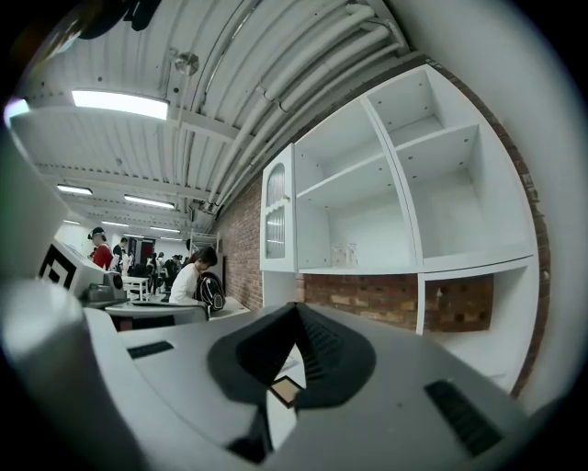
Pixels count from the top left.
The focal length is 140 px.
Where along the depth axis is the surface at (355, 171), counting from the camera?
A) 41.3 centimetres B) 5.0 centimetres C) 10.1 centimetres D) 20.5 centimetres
A

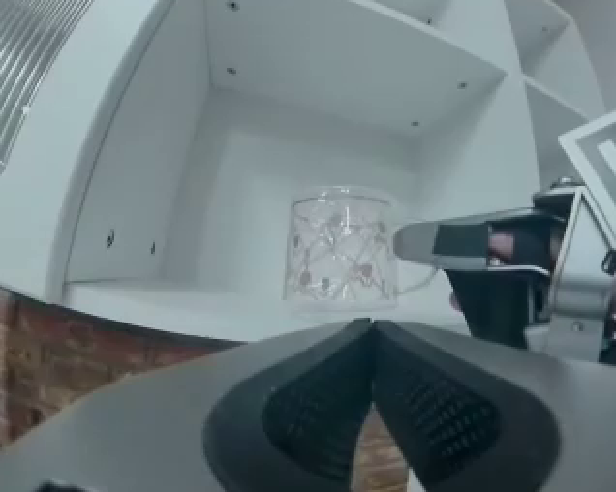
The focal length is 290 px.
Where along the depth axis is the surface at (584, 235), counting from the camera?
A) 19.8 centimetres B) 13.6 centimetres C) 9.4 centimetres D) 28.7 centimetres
C

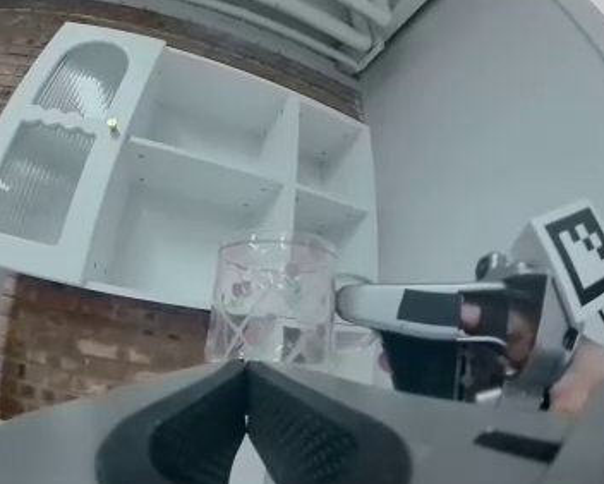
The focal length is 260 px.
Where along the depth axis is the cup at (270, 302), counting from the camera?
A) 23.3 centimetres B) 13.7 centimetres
B

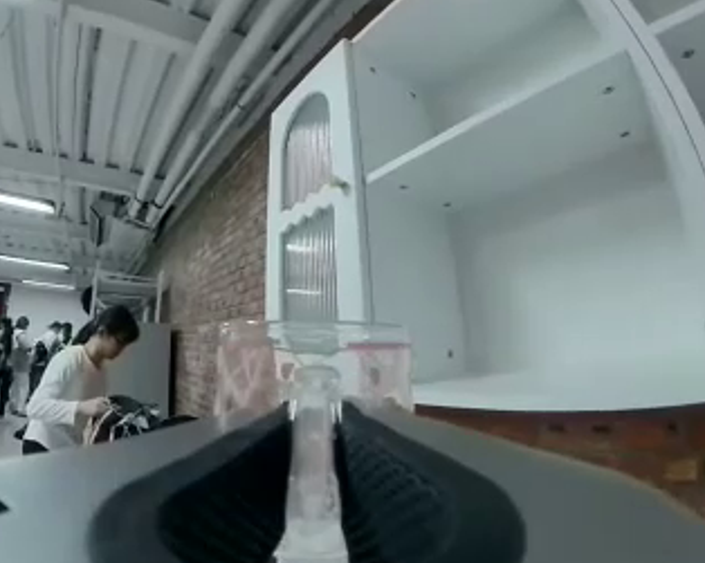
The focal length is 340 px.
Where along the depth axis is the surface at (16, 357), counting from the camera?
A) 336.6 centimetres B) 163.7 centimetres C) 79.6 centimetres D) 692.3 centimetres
A

